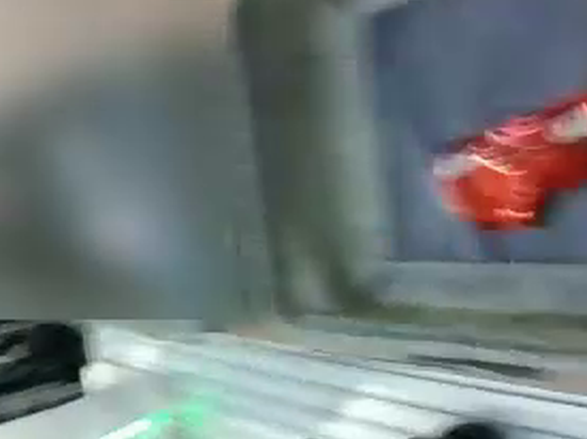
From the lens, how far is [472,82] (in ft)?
1.436

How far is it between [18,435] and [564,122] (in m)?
0.932

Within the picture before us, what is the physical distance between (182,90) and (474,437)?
1.261 feet

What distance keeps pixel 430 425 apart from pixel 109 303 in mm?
321

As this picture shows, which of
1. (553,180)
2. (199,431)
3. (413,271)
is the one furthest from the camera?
(199,431)

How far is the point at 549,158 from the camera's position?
1.197 feet

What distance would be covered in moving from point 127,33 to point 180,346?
46.1 cm

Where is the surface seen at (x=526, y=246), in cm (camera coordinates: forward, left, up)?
(42.7, -13.2, -1.4)

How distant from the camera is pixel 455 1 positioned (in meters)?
0.434

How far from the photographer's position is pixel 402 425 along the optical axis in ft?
2.382

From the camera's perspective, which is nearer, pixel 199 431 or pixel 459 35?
pixel 459 35

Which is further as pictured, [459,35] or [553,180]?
[459,35]

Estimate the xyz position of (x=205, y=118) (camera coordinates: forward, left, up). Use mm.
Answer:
(551, 63, 73)

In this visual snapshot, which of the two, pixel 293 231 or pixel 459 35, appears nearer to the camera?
pixel 459 35

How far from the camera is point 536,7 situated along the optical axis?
1.293 feet

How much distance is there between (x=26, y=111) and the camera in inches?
28.64

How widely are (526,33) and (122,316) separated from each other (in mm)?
432

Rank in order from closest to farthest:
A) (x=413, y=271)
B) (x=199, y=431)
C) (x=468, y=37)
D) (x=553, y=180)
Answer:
1. (x=553, y=180)
2. (x=468, y=37)
3. (x=413, y=271)
4. (x=199, y=431)

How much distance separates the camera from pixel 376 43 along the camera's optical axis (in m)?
0.487

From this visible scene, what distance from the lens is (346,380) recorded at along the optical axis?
2.564ft

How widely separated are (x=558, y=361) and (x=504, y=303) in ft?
0.358

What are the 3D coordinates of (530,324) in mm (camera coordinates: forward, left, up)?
(383, -122, -53)

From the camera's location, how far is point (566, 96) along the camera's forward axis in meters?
0.392
